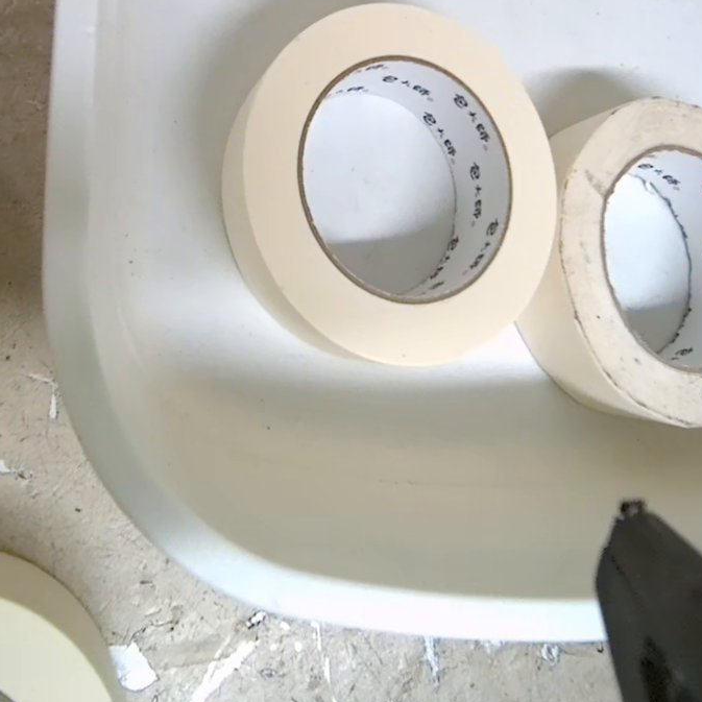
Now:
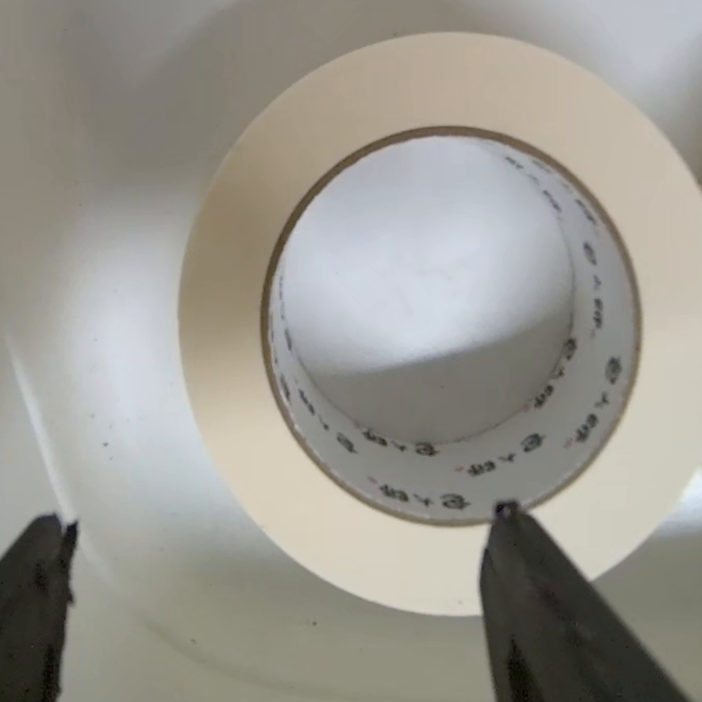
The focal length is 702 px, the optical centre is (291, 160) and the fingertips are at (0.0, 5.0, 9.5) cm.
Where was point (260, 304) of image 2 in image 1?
[300, 138]
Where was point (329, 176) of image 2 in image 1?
[350, 70]
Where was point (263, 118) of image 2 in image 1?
[300, 37]
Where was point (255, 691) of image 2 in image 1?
[235, 453]
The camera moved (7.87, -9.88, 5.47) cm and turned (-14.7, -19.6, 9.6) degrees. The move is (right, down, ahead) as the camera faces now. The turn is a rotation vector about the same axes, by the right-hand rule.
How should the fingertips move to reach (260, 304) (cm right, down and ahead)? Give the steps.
Same point in image 1: (300, 138)
Lens distortion: small
Without the rotation = (300, 138) rotated by (14.7, 19.6, -9.6) degrees = (537, -80)
Parallax in y = -80 - 304 = -384 px
Pixels from centre = -80 - 160 = -240 px
Depth = (focal length * move down - pixels from centre * move ahead) / parallax = (702 * (-9.88) - (-240) * 5.47) / (-384) = (-6935.76 - (-1312.8)) / (-384) = -5622.96 / (-384) = 14.6 cm
Right of the camera: about -0.7 cm
Down from the camera: about 2.8 cm
From the fingertips = (right, down, depth) - fingertips = (-0.7, 2.8, 14.6) - (0.0, 5.0, 9.5) = (-0.7, -2.2, 5.1) cm
Is that point where the fingertips would close? no
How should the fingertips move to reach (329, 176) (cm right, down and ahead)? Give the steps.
Same point in image 1: (350, 70)
Lens distortion: small
Without the rotation = (350, 70) rotated by (14.7, 19.6, -9.6) degrees = (588, -176)
Parallax in y = -176 - 176 = -352 px
Pixels from centre = -176 - 160 = -336 px
Depth = (focal length * move down - pixels from centre * move ahead) / parallax = (702 * (-9.88) - (-336) * 5.47) / (-352) = (-6935.76 - (-1837.92)) / (-352) = -5097.84 / (-352) = 14.5 cm
Right of the camera = (x - centre x) * depth / focal length = (329 - 291) * 14.5 / 702 = 0.8 cm
Down from the camera = (y - centre y) * depth / focal length = (176 - 160) * 14.5 / 702 = 0.3 cm
From the fingertips = (right, down, depth) - fingertips = (0.8, 0.3, 14.5) - (0.0, 5.0, 9.5) = (0.8, -4.7, 5.0) cm
Is that point where the fingertips would close? no
